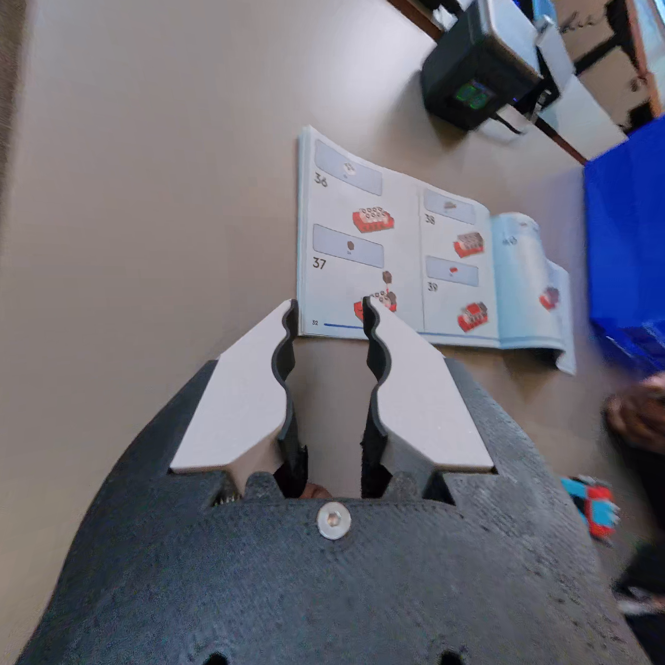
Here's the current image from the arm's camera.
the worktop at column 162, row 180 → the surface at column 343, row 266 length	10.2 centimeters
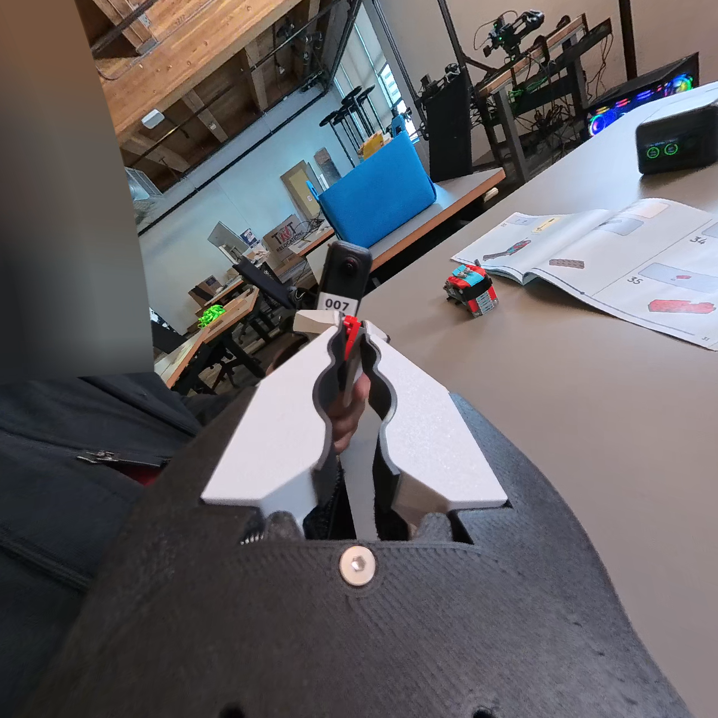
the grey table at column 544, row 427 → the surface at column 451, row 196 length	116.0 centimeters
